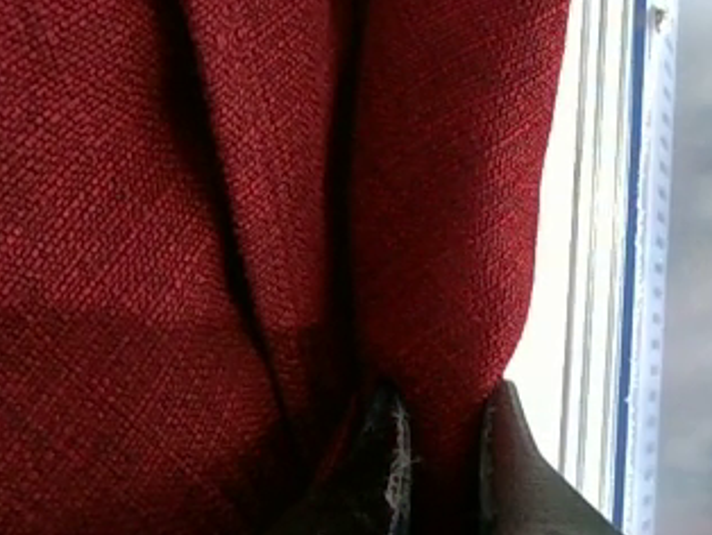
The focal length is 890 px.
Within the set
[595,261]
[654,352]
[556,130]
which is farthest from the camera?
[654,352]

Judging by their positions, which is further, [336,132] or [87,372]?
[336,132]

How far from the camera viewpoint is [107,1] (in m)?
0.101

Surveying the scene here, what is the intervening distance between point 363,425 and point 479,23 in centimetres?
6.0

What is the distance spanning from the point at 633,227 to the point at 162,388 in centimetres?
25.5

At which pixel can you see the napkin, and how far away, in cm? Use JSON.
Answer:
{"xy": [12, 150], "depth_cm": 9.2}

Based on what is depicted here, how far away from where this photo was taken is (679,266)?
0.414 m

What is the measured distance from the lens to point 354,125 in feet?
0.456

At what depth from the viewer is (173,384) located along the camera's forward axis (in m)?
0.111

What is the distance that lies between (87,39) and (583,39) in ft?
0.688

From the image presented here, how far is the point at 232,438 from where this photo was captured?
11.9cm

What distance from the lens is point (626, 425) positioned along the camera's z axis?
1.055ft

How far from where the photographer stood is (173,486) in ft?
0.362

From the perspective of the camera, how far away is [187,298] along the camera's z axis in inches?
4.48

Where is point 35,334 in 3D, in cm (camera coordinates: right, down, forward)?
(-3.3, 0.7, 9.5)

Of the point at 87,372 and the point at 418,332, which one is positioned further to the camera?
the point at 418,332

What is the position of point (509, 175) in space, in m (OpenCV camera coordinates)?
(0.023, -0.014, 0.132)

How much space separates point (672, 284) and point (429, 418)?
30.2 cm
